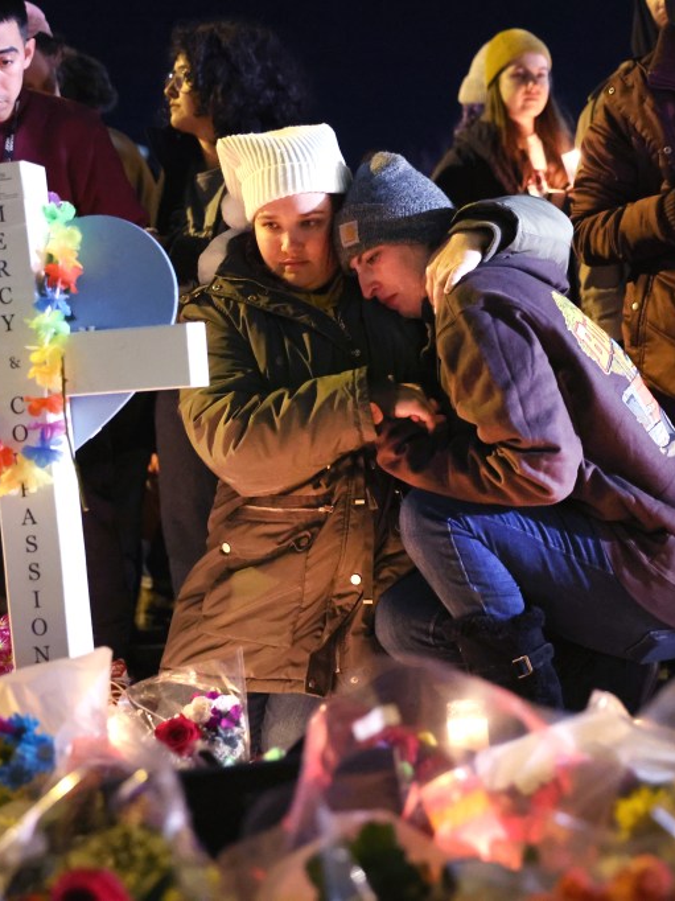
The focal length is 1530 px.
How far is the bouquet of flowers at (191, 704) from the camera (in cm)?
260.4
